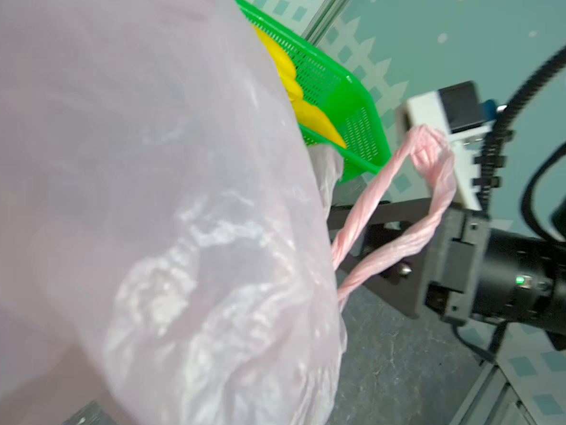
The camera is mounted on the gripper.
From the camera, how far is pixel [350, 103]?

71.4 cm

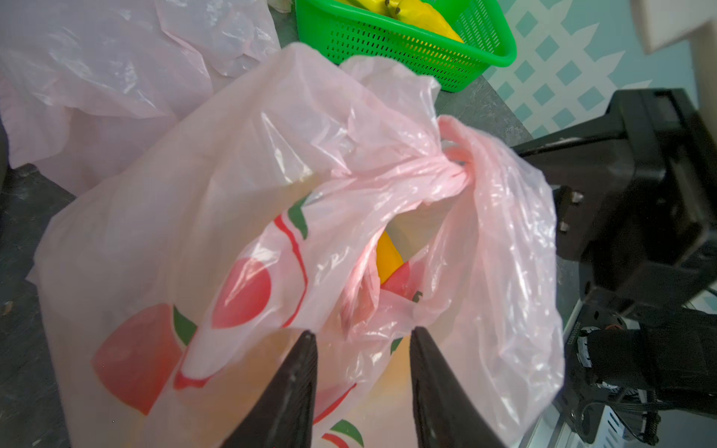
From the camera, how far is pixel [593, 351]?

32.5 cm

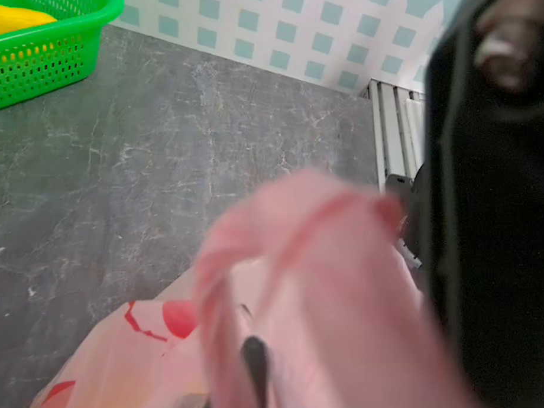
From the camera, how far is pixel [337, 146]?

53.1 cm

